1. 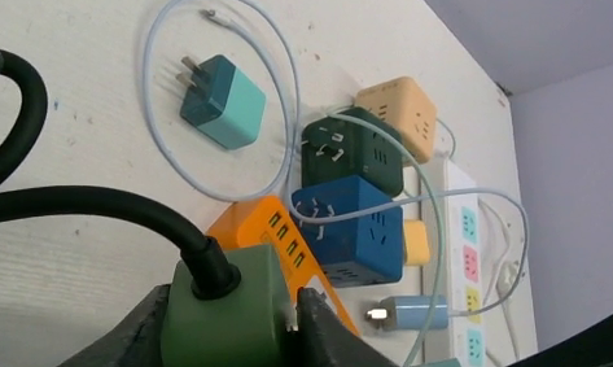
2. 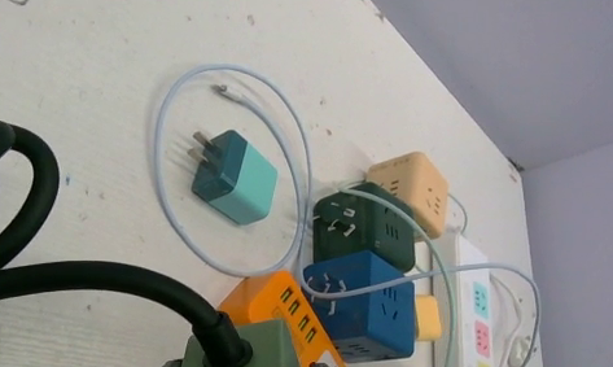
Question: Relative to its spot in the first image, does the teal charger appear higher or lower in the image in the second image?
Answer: Lower

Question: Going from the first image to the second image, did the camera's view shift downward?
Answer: No

